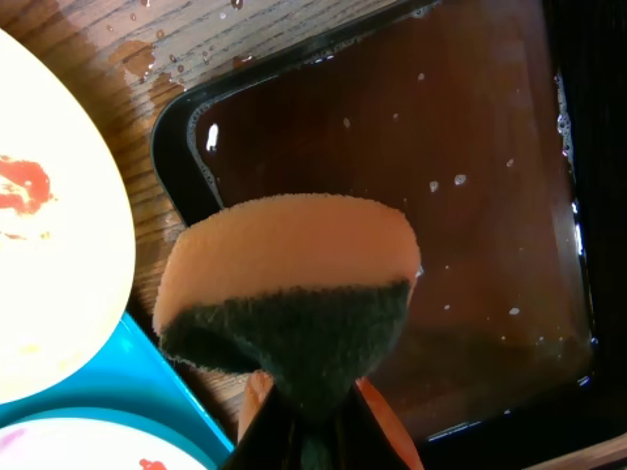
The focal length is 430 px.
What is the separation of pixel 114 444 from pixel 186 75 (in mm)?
213

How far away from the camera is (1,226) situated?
0.638ft

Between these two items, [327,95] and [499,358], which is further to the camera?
[499,358]

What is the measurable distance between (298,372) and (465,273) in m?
0.19

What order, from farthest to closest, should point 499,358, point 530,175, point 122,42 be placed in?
point 499,358
point 530,175
point 122,42

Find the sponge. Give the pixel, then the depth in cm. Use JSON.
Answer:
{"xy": [285, 287], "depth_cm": 6.8}

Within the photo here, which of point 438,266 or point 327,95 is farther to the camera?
point 438,266

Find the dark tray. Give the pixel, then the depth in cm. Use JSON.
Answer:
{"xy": [487, 196], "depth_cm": 22.2}

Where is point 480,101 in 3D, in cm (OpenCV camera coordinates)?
(8.0, -6.4, 20.3)

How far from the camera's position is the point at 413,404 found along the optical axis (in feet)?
0.90

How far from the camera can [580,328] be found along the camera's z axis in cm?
26.1

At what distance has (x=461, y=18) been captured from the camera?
0.19 metres

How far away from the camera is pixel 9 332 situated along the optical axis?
0.721 ft

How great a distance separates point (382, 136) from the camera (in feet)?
0.67

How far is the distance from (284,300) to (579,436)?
27.3cm

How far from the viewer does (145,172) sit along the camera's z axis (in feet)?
0.68

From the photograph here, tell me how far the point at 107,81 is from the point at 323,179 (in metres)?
0.11

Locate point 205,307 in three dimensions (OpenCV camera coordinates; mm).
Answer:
(-18, 12, 72)

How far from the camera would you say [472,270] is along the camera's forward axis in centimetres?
23.9
